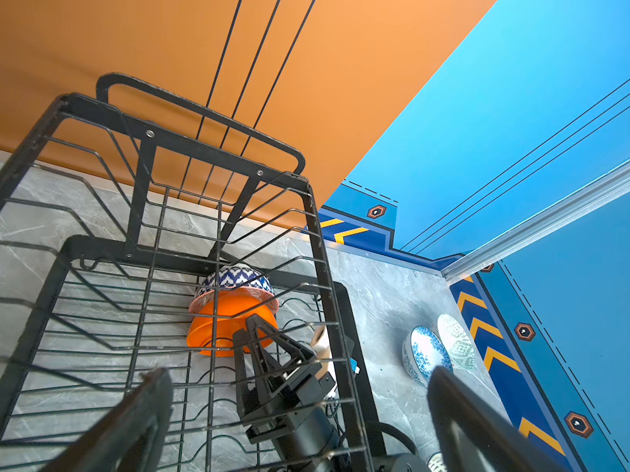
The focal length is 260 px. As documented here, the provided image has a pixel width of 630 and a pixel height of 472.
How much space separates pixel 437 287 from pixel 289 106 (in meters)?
0.684

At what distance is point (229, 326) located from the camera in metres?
0.331

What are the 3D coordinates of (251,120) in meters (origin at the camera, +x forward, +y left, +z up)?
(0.400, 0.099, 0.167)

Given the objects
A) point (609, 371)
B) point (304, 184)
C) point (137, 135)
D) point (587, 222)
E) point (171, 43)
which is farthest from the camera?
point (587, 222)

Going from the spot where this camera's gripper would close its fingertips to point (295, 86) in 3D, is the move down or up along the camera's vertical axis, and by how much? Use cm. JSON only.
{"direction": "up", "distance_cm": 24.9}

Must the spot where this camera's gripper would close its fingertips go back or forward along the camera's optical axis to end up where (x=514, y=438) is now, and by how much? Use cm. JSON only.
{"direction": "back", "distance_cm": 2.8}

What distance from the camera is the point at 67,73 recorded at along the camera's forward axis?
0.309 meters

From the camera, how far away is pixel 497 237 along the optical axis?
82.1 centimetres

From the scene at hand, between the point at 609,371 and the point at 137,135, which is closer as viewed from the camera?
the point at 137,135

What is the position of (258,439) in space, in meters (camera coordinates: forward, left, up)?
(0.260, 0.056, -0.186)

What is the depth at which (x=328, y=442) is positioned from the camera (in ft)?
0.835

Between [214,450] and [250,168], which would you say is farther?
[214,450]

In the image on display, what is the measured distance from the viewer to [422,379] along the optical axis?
512 millimetres

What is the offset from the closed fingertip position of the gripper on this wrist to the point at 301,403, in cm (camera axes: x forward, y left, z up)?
(14.8, 0.7, -9.3)

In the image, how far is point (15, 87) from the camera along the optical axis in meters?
0.309

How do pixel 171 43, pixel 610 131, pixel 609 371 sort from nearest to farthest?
1. pixel 171 43
2. pixel 610 131
3. pixel 609 371

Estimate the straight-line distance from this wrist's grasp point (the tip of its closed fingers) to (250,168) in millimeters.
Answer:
200

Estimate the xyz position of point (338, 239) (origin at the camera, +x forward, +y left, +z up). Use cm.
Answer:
(69.5, -5.8, -0.9)

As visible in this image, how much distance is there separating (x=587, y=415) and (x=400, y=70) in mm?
816

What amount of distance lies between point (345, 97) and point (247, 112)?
149 millimetres

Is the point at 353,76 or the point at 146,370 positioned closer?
the point at 146,370

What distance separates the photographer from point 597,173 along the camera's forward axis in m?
0.654

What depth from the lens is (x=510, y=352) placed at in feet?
2.527

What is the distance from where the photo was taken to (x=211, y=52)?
0.321m

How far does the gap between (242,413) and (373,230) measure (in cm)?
50.7

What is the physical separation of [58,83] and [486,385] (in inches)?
39.74

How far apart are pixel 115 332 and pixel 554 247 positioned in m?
0.986
